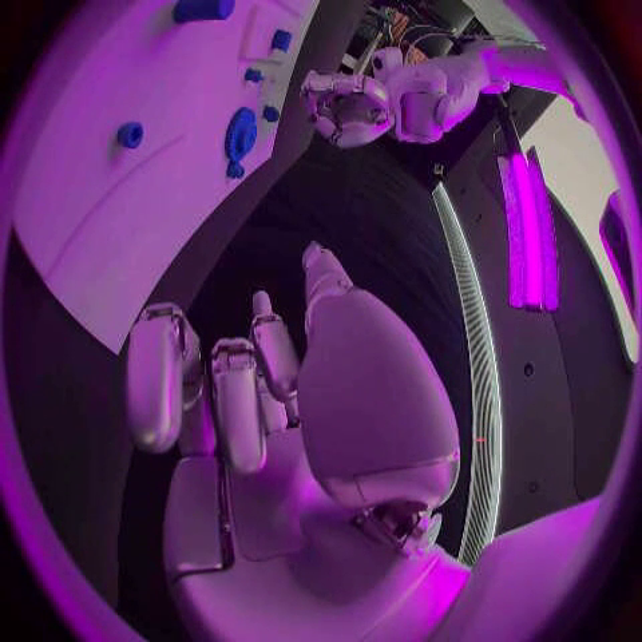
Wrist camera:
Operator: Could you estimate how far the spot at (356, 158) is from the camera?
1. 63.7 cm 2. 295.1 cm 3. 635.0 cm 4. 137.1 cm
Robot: 4
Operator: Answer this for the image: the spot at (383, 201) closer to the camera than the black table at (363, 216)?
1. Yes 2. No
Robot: 2
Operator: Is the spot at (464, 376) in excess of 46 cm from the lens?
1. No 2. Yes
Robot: 2
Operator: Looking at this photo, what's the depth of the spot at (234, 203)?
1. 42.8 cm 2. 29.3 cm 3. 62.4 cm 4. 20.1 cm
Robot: 2
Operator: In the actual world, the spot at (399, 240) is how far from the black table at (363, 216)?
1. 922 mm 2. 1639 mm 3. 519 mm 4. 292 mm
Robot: 4
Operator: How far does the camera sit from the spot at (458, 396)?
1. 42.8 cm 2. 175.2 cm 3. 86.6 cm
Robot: 3
